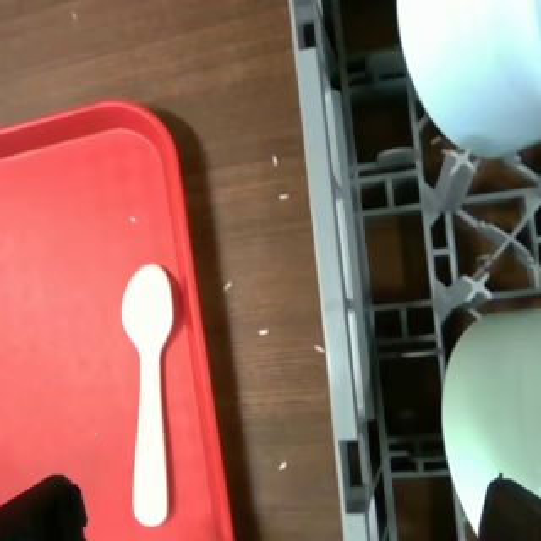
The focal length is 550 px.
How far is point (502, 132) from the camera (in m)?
0.22
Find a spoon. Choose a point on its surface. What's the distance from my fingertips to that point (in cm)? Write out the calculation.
Where the fingertips would meet: pixel (277, 504), depth ≈ 9.5 cm
Spoon: pixel (146, 298), depth ≈ 33.8 cm
Forward = object depth - fingertip depth = 33.8 - 9.5 = 24.3 cm
Right of the fingertips ≈ -8.1 cm
Down from the fingertips ≈ -3.8 cm
Straight-line distance = sqrt(forward^2 + right^2 + down^2) = sqrt(24.3^2 + (-8.1)^2 + (-3.8)^2) = 25.9 cm
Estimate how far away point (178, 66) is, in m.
0.35
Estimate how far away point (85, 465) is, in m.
0.35
